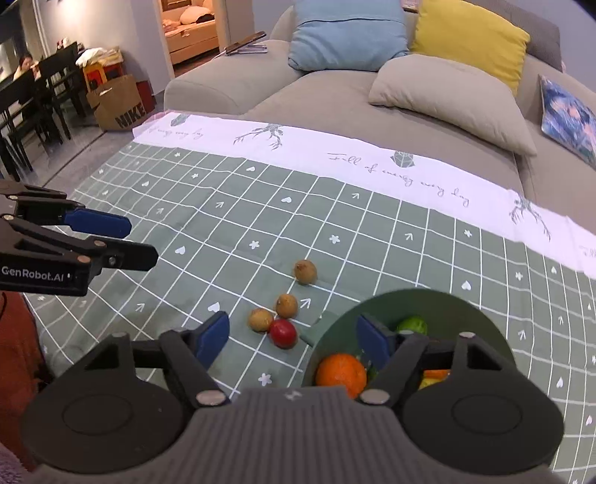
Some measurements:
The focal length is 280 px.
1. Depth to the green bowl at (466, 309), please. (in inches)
8.7 inches
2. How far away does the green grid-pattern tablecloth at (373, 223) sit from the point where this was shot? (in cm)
39.0 centimeters
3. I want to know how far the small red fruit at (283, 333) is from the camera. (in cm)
27.8 centimeters
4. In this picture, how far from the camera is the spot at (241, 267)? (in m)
0.353 meters
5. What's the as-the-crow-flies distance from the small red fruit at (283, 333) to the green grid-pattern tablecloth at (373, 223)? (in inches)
8.2 inches
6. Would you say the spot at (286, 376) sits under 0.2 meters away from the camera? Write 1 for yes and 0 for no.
0
